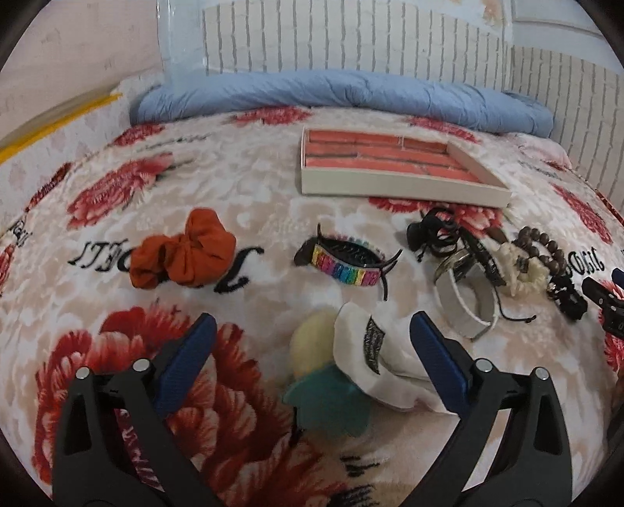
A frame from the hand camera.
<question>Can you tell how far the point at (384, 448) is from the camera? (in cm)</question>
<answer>Approximately 9.4 centimeters.</answer>
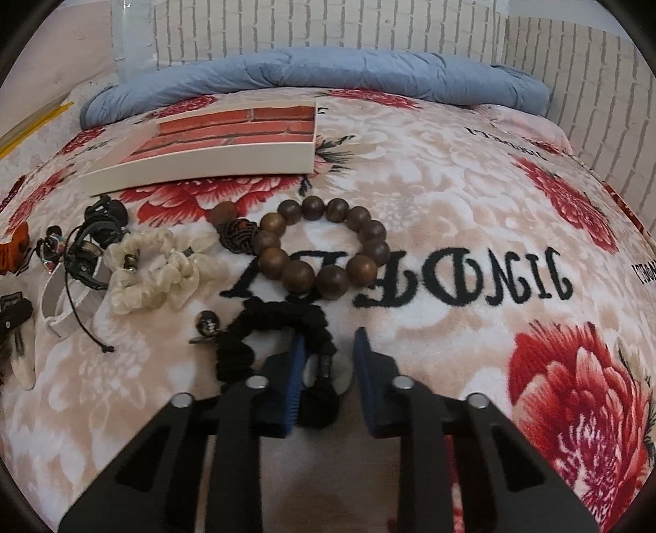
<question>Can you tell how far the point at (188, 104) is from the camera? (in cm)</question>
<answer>Approximately 56.1 centimeters.</answer>
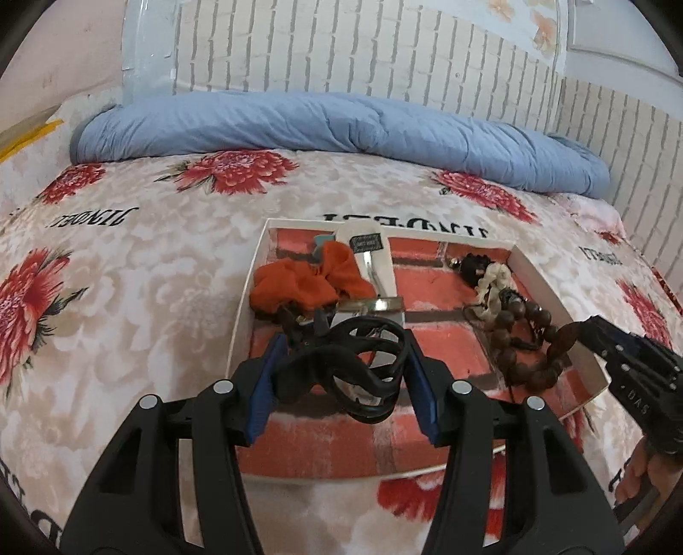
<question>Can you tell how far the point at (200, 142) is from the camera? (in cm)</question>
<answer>Approximately 53.8 centimeters.</answer>
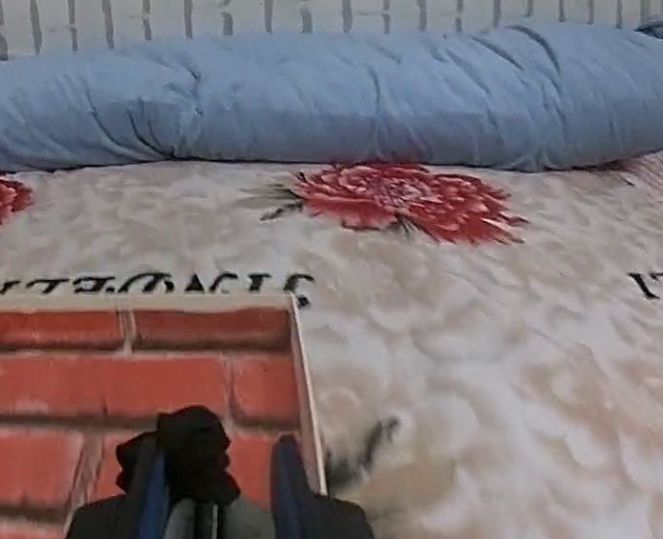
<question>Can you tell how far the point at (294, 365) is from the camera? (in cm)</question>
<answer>Approximately 38.7 centimeters.</answer>
